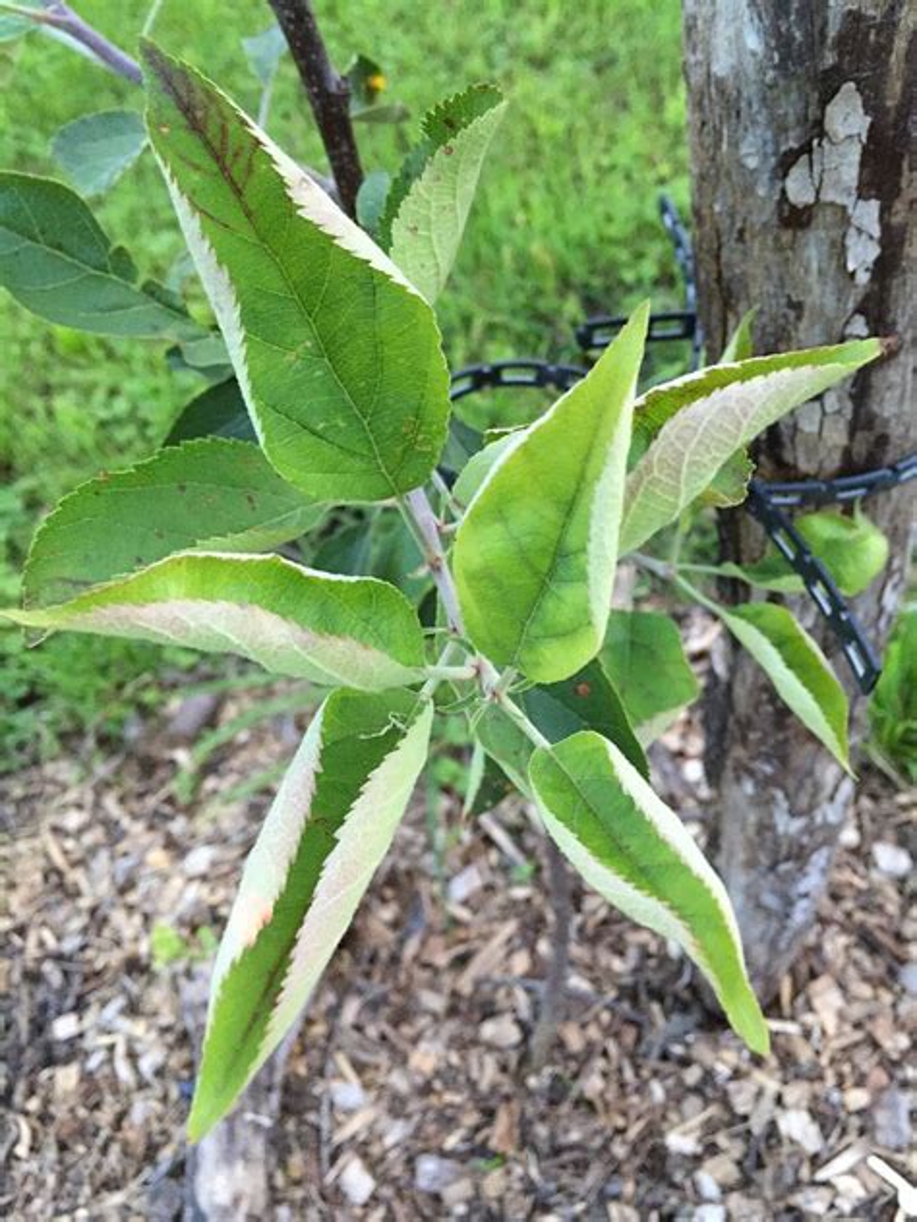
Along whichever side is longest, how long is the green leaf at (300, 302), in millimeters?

84

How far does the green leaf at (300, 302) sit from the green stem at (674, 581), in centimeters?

16.4

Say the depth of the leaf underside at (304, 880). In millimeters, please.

285

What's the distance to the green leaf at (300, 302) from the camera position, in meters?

0.283

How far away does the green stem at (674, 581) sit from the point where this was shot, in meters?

0.420

